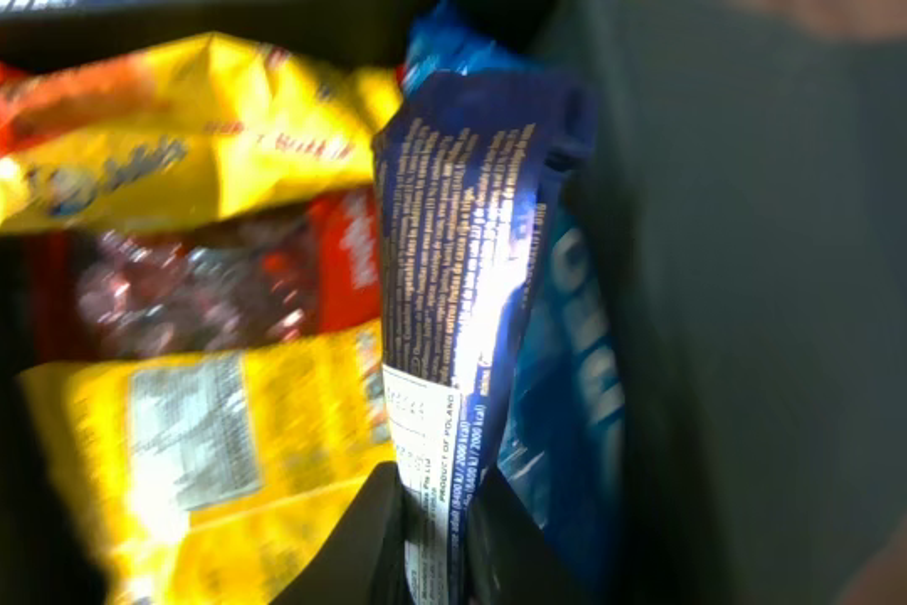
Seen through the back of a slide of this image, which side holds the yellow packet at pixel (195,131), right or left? right
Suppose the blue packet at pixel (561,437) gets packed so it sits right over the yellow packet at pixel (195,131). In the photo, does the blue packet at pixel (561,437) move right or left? left
